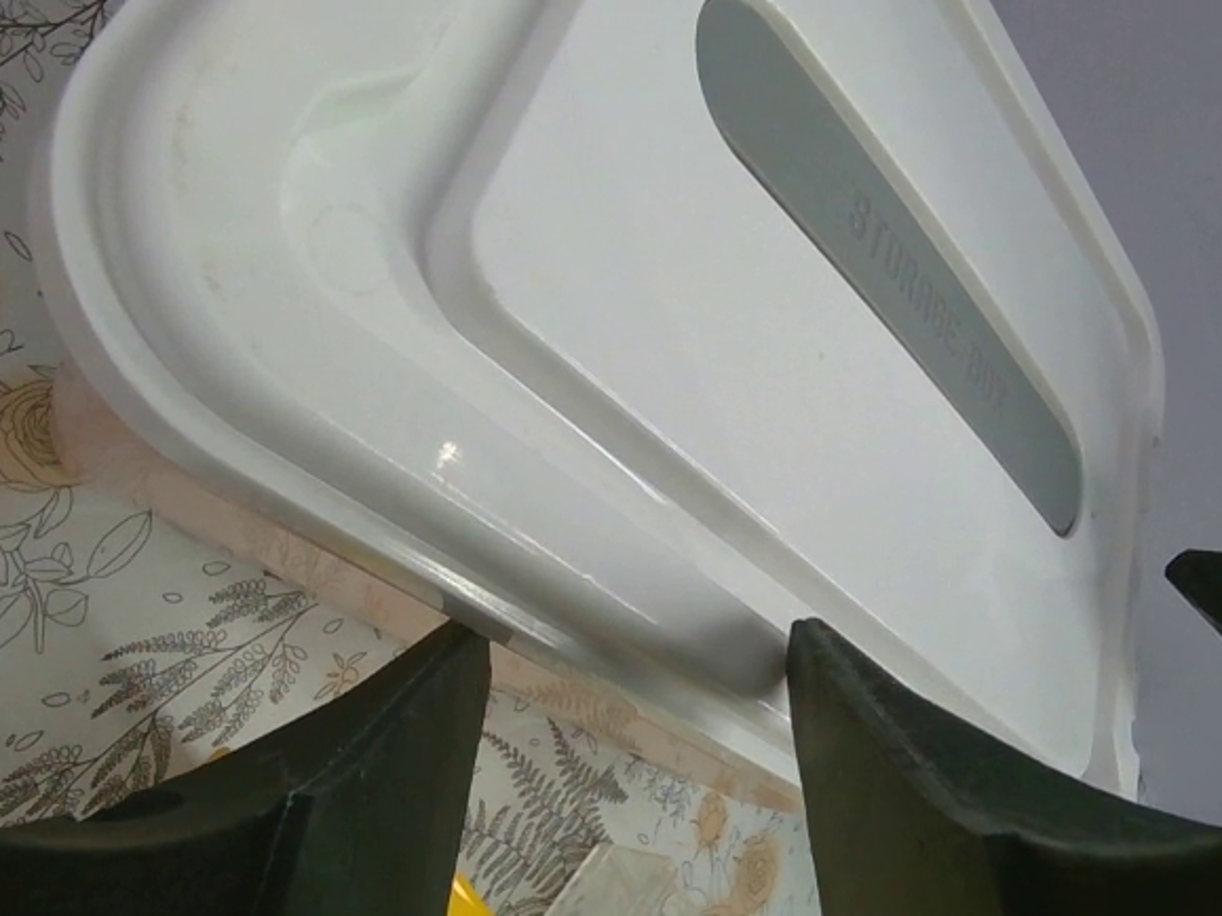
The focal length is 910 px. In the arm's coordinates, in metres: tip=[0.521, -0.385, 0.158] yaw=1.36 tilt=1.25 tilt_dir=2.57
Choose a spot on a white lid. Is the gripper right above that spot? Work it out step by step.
White lid: pixel (446, 296)
Spot straight below the gripper: (639, 630)
Gap right in the picture: about -0.046 m
Gap up in the picture: about 0.040 m
Picture right, in the arm's axes = (cos(yaw), sin(yaw)) = (cos(1.36), sin(1.36)) = (0.209, 0.978)
Picture up, in the arm's axes = (-sin(yaw), cos(yaw)) = (-0.978, 0.209)
Move = gap right * picture right + gap up * picture up = -0.046 * (0.209, 0.978) + 0.040 * (-0.978, 0.209) = (-0.049, -0.037) m
Goal = tip + move = (0.521, -0.385) + (-0.049, -0.037) = (0.472, -0.422) m
Length of the move = sqrt((-0.049)^2 + (-0.037)^2) = 0.061 m
Lined up (within 0.02 m)? 0.061 >= 0.02, so no
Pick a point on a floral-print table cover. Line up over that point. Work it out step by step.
Floral-print table cover: pixel (24, 653)
Spot straight below the gripper: (639, 630)
Gap right in the picture: about -0.056 m
Gap up in the picture: about 0.000 m
Picture right, in the arm's axes = (cos(yaw), sin(yaw)) = (cos(1.36), sin(1.36)) = (0.209, 0.978)
Picture up, in the arm's axes = (-sin(yaw), cos(yaw)) = (-0.978, 0.209)
Move = gap right * picture right + gap up * picture up = -0.056 * (0.209, 0.978) + 0.000 * (-0.978, 0.209) = (-0.012, -0.055) m
Goal = tip + move = (0.521, -0.385) + (-0.012, -0.055) = (0.509, -0.440) m
Length of the move = sqrt((-0.012)^2 + (-0.055)^2) = 0.056 m
Lined up already (within 0.02 m)? 0.056 >= 0.02, so no
